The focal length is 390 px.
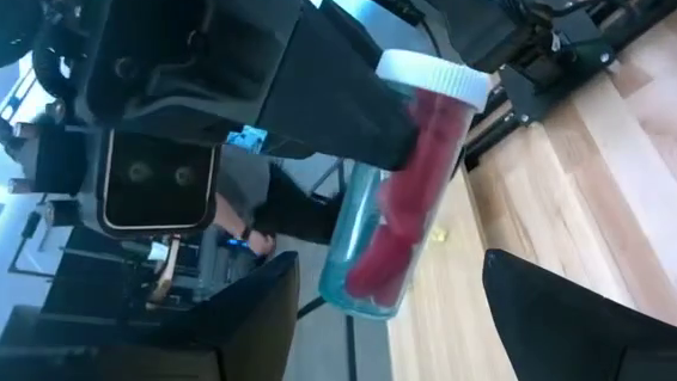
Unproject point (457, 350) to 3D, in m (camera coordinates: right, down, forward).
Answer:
(0.142, 0.191, 0.449)

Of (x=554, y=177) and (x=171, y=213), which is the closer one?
(x=171, y=213)

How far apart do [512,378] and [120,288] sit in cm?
338.9

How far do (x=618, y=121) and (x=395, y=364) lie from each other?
0.412m

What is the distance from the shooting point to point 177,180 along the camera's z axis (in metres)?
0.157

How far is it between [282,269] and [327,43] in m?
0.054

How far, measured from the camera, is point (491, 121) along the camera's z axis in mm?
561

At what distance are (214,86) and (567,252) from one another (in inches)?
17.12

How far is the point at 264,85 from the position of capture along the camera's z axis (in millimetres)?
96

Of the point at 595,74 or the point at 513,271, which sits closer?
the point at 513,271

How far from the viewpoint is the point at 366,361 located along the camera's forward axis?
6.537 ft

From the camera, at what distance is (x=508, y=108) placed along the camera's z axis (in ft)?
1.758

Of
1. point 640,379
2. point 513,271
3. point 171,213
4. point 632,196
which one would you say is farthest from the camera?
point 632,196

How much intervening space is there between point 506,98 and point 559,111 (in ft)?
0.276

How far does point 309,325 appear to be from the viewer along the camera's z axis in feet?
8.642

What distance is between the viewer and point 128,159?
146 mm

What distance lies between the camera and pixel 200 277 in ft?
11.463

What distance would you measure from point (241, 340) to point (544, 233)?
1.510 feet

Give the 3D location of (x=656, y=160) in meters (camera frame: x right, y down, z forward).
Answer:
(0.312, -0.029, 0.364)

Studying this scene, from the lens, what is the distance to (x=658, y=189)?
0.354 meters

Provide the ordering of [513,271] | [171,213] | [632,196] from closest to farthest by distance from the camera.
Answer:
[513,271] → [171,213] → [632,196]

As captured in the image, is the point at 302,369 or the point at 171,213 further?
the point at 302,369

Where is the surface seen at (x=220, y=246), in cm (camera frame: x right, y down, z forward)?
(-110.1, 52.9, 366.2)
